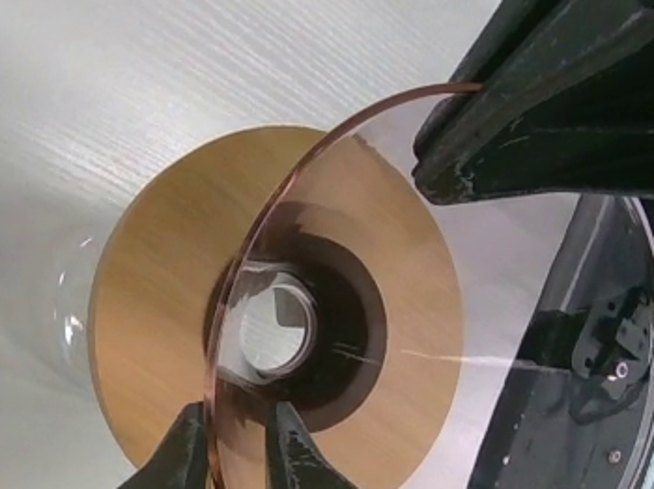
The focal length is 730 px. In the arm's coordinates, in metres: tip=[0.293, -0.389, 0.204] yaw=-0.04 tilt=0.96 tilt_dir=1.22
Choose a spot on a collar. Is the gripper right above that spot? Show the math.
Collar: at (152, 277)
Going straight down, the gripper lands at: (165, 399)
Gap right in the picture ≈ -0.003 m
Gap up in the picture ≈ 0.033 m
Picture right, in the arm's axes = (cos(yaw), sin(yaw)) = (cos(-0.04), sin(-0.04)) = (0.999, -0.040)
Picture up, in the arm's axes = (-sin(yaw), cos(yaw)) = (0.040, 0.999)
Move = gap right · picture right + gap up · picture up = -0.003 · (0.999, -0.040) + 0.033 · (0.040, 0.999) = (-0.002, 0.033) m
Target = tip + move = (0.293, -0.389) + (-0.002, 0.033) = (0.291, -0.356) m
Length of the move = √((-0.002)² + 0.033²) = 0.033 m
Lined up (within 0.02 m)? 0.033 ≥ 0.02, so no
